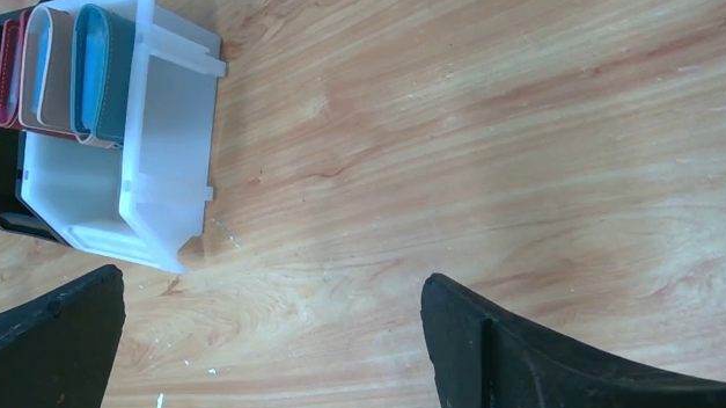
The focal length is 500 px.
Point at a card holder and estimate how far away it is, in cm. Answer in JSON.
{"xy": [103, 39], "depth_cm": 28.2}
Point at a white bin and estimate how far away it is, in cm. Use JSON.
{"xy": [151, 219], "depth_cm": 31.4}
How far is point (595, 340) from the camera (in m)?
0.23
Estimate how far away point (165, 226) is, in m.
0.33
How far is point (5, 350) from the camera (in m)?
0.09
